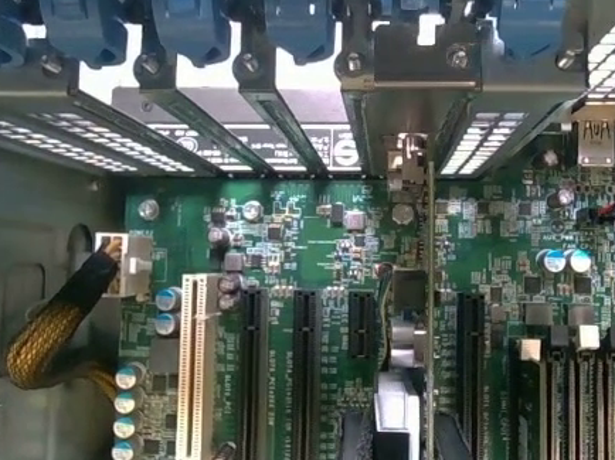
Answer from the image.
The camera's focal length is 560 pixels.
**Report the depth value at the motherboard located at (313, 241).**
About 21.9 cm.

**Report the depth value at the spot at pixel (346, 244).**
About 21.7 cm.

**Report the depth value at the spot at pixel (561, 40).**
About 10.1 cm.

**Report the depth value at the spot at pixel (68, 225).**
About 20.6 cm.

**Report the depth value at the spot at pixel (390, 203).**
About 21.6 cm.

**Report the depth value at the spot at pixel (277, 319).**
About 21.9 cm.

